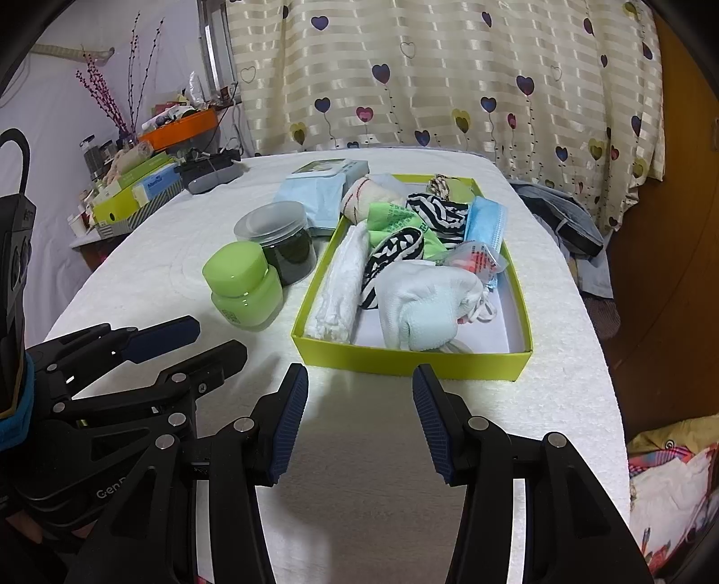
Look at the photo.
<question>Point 204,153 is it farther from camera than point 326,313?</question>
<answer>yes</answer>
<question>I'd like the distance from the camera to point 577,427. (Unit: mm) Digits only.</question>
<answer>127</answer>
<question>Roughly how far is point 577,427 from point 343,458 in the actual scene, in mm? Digits only.</question>
<answer>157</answer>
<question>What's the depth to point 473,350, in mm? Digits only.</question>
<answer>183</answer>
<question>Kindly provide the distance between point 359,306 and point 204,153. (Unit: mm) Digits only.</question>
<answer>586</answer>
